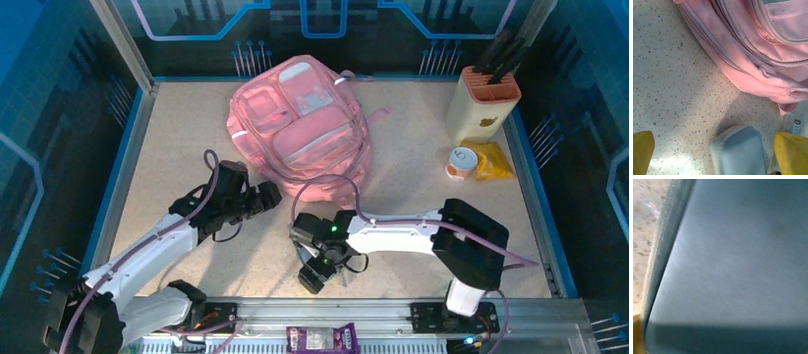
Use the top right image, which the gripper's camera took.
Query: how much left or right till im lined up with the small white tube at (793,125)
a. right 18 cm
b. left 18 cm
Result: a.
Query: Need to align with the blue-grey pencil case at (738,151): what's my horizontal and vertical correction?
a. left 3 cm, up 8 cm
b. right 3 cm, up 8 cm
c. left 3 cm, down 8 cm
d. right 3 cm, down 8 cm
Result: d.
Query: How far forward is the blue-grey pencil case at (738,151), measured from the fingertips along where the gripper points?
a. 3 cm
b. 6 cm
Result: b.
